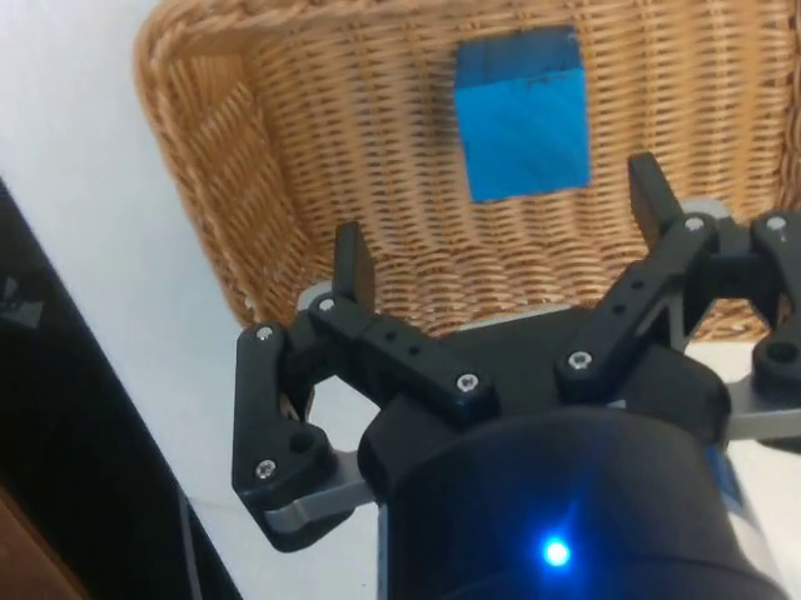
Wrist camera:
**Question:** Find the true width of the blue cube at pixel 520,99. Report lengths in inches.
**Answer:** Maybe 1.9 in.

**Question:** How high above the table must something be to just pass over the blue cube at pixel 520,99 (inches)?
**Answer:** It reaches 2.7 in.

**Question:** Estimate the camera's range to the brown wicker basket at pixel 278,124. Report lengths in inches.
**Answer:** Approximately 14.4 in.

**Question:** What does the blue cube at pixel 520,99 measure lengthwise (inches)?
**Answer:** Probably 2.7 in.

